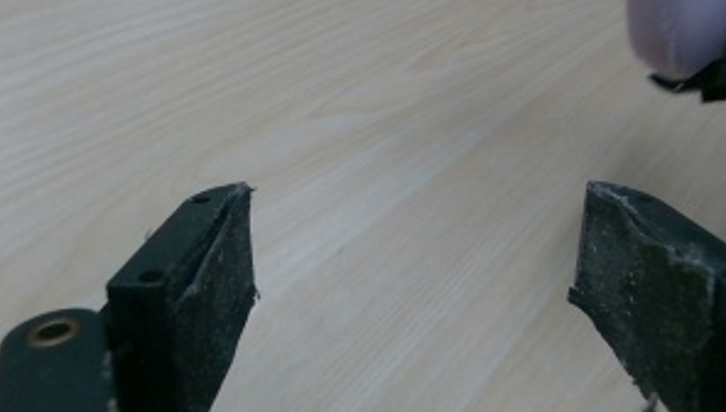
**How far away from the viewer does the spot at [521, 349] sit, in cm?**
22.4 cm

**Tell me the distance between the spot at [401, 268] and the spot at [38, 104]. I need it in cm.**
19.0 cm

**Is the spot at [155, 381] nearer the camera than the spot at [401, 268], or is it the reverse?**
The spot at [155, 381]

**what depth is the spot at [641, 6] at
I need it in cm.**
17.6 cm

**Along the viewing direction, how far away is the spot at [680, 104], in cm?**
38.1 cm

